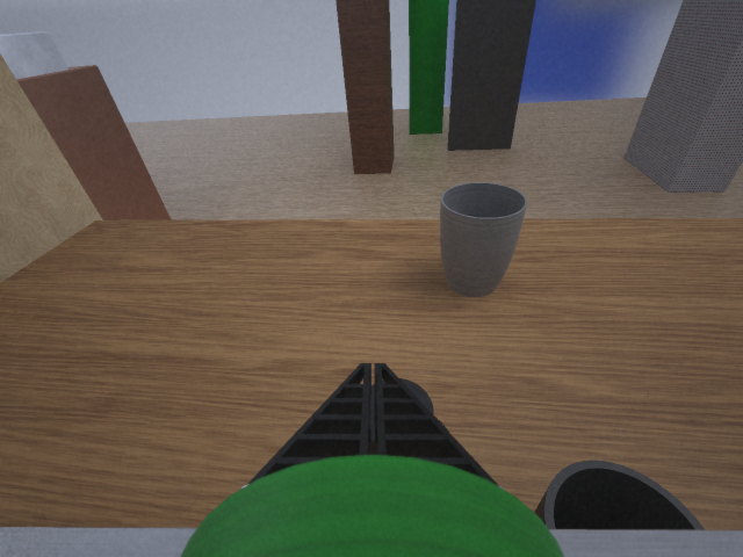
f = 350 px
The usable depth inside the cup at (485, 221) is 0.09 m.
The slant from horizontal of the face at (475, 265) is 84°.
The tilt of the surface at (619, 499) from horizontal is 90°.
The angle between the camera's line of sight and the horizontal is 38°.
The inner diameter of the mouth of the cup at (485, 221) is 0.08 m.
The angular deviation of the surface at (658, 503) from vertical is 0°.
